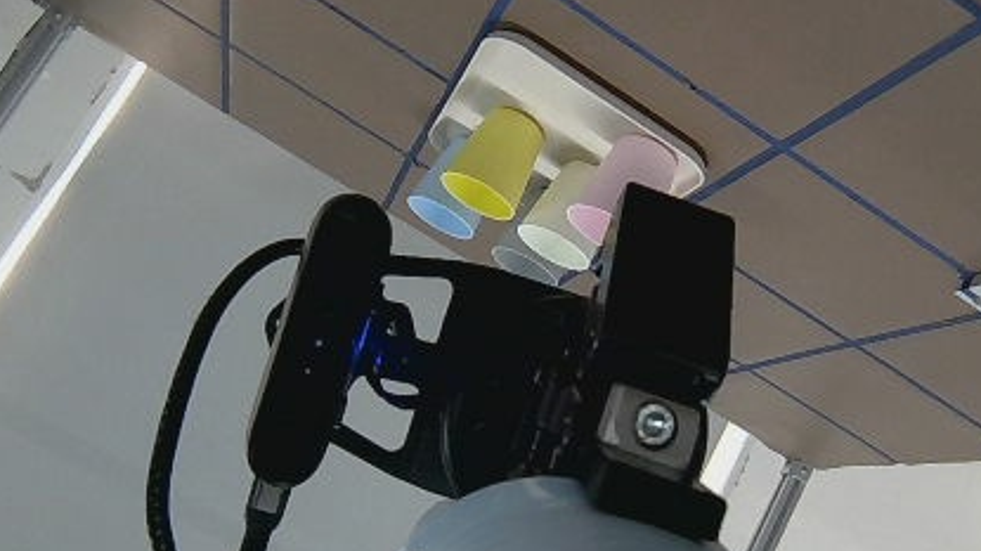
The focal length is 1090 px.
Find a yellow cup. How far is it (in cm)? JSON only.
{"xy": [488, 173], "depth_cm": 100.3}
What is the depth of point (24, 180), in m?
2.411
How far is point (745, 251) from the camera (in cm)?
106.2
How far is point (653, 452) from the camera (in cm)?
18.9
